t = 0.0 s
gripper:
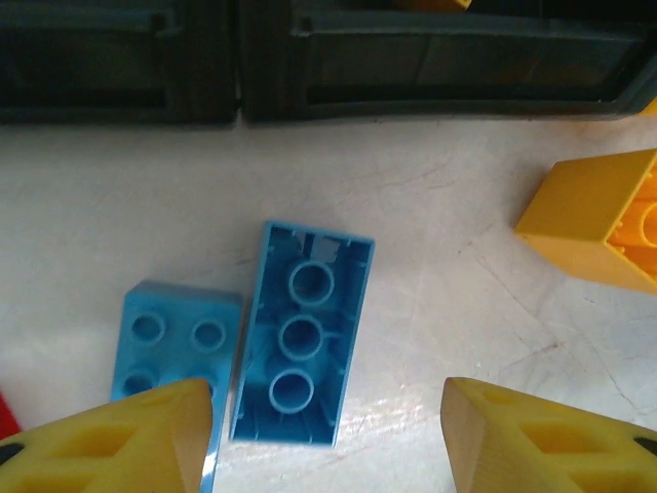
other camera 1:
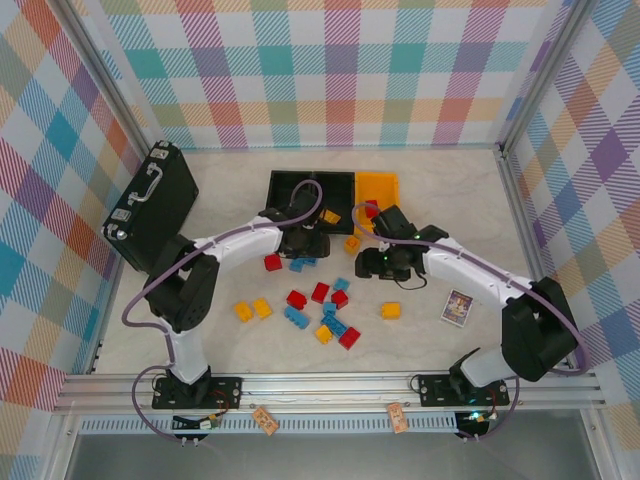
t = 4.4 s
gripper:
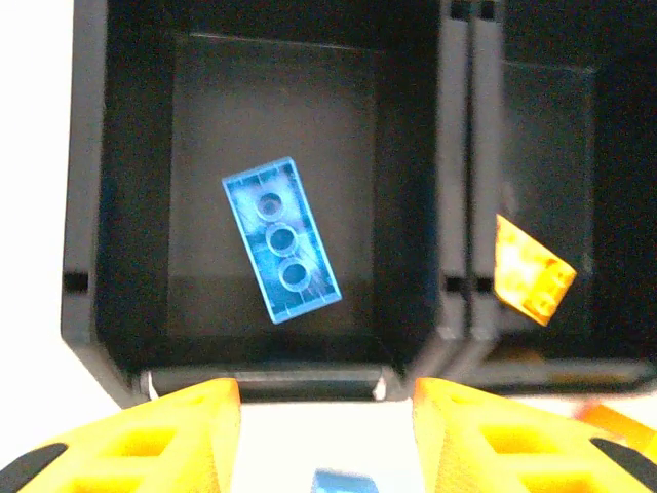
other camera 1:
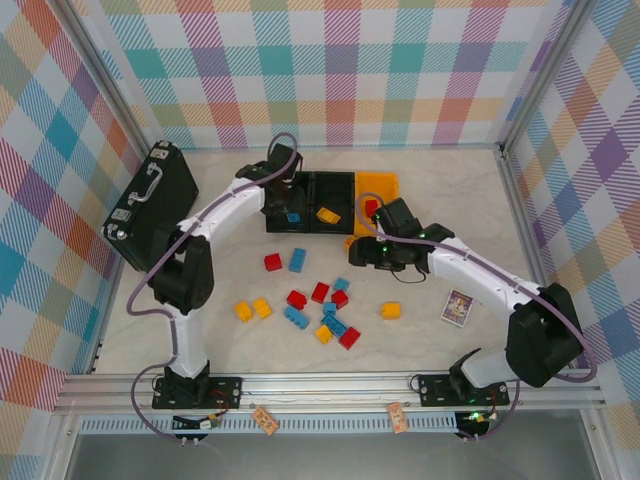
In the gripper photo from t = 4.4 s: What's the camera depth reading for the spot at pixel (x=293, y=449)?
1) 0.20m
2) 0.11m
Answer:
1
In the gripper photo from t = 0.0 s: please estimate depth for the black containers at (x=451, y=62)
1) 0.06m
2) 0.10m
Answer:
2
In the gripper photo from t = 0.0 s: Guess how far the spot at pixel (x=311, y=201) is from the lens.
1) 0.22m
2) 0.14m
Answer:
2
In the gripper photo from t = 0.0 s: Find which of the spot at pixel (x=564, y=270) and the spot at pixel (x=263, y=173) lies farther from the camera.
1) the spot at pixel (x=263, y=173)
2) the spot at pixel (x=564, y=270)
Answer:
2
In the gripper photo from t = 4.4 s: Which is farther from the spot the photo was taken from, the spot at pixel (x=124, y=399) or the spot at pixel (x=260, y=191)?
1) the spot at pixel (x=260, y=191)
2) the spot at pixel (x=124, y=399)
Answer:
1
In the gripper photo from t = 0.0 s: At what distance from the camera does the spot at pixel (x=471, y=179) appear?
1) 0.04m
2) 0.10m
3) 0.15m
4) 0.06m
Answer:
3
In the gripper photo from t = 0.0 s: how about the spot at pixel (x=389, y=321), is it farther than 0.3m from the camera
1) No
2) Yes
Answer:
1
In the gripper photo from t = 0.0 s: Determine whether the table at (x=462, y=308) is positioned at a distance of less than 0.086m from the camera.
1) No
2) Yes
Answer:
1
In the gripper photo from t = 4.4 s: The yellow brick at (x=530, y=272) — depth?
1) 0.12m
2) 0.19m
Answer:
2
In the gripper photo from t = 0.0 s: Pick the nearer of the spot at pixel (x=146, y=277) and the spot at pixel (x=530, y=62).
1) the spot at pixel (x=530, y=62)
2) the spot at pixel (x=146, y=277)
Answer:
1
